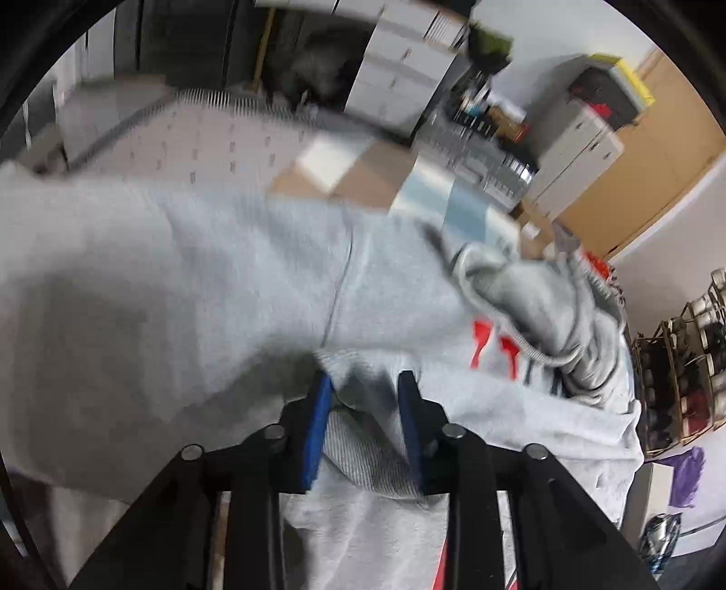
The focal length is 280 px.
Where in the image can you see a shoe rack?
(690,363)

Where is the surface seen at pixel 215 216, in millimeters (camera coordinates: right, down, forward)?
(-99, -63, 161)

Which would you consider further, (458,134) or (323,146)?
(458,134)

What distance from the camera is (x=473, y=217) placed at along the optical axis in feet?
1.01

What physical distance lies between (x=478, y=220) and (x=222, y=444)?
13.31 inches

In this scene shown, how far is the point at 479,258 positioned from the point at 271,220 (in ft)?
0.59

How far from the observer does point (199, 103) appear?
93.9cm

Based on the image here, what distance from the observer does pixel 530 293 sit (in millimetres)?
213

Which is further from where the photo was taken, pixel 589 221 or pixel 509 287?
pixel 589 221

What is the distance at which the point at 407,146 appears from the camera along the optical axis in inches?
41.51

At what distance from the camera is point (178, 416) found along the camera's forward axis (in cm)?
11.7

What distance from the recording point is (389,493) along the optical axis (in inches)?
4.59

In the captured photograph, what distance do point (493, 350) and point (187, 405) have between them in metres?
0.22

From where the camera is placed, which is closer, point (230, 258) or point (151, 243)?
point (151, 243)

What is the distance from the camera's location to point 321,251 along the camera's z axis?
201mm

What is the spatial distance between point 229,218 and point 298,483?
0.17 metres

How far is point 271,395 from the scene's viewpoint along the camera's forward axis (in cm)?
14.7

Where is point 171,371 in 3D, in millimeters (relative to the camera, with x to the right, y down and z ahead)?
(-104, 33, 123)
